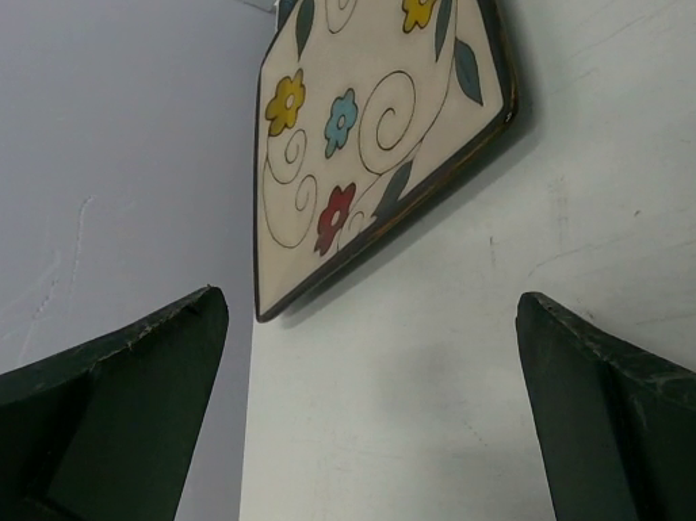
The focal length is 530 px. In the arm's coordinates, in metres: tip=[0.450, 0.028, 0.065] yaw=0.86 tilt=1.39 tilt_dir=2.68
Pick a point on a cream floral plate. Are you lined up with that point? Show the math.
Cream floral plate: at (387, 81)
Where the gripper would land if lowered vertically: (497, 327)
Offset right in the picture ≈ -0.049 m
Offset up in the picture ≈ 0.126 m
Picture right, in the arm's axes = (cos(yaw), sin(yaw)) = (cos(0.86), sin(0.86)) = (0.652, 0.758)
Picture up, in the arm's axes = (-sin(yaw), cos(yaw)) = (-0.758, 0.652)
Move = offset right * picture right + offset up * picture up = -0.049 * (0.652, 0.758) + 0.126 * (-0.758, 0.652) = (-0.127, 0.045) m
Target = tip + move = (0.450, 0.028) + (-0.127, 0.045) = (0.323, 0.073) m
Distance to move = sqrt((-0.127)^2 + 0.045^2) = 0.135 m
Lined up (within 0.02 m)? 0.135 >= 0.02, so no
